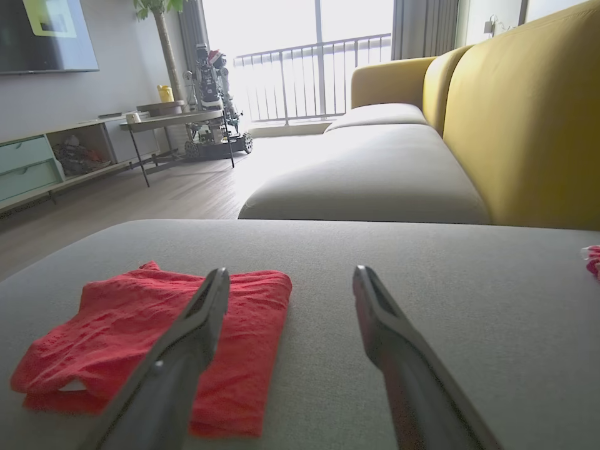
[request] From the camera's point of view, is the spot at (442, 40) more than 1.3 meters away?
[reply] yes
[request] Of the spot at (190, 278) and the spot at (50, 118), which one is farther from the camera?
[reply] the spot at (50, 118)
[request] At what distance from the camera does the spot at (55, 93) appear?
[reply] 2.36 meters
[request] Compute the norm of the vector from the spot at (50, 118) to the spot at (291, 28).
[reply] 2.65 meters
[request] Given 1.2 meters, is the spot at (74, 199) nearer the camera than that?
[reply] no
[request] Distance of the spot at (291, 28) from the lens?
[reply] 3.55 meters
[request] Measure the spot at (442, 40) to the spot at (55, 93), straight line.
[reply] 3.47 meters
